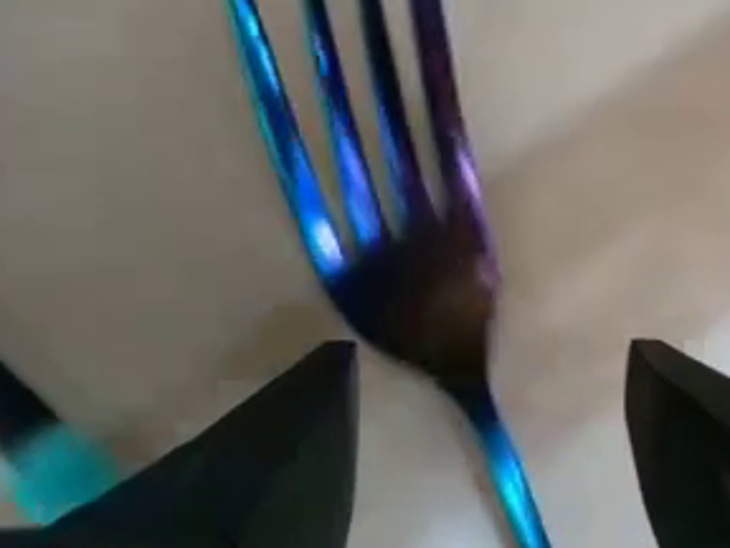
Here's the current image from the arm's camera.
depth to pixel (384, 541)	0.13 m
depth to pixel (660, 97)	0.12 m
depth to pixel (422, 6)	0.10 m
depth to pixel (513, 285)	0.12 m
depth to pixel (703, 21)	0.12 m
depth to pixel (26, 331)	0.10 m
